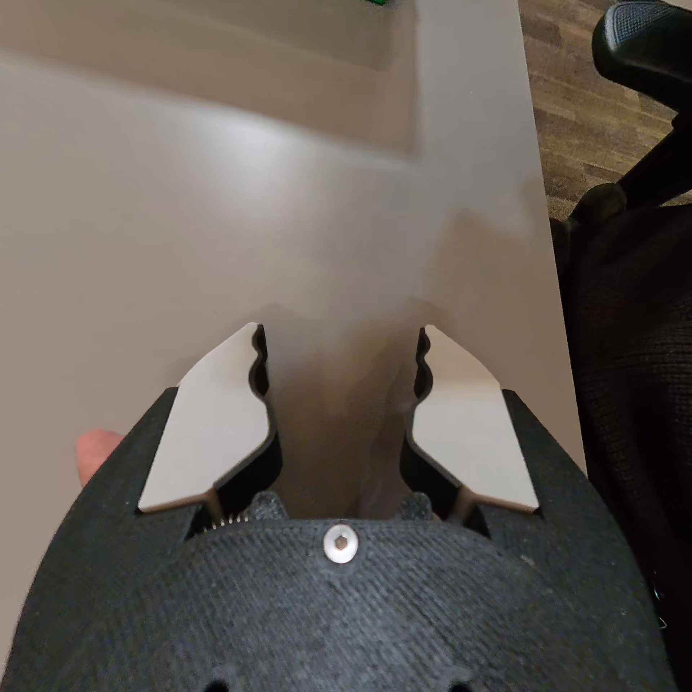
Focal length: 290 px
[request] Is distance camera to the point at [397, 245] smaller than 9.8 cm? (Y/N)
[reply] N.
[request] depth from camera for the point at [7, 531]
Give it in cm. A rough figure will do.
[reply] Approximately 11 cm.
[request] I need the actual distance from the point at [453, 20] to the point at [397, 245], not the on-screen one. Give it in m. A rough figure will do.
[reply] Approximately 0.23 m.
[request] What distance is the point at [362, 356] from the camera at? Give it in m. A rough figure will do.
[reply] Approximately 0.16 m.
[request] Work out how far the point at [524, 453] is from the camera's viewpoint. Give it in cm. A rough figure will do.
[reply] Approximately 7 cm.
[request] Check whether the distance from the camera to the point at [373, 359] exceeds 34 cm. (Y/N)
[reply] N.
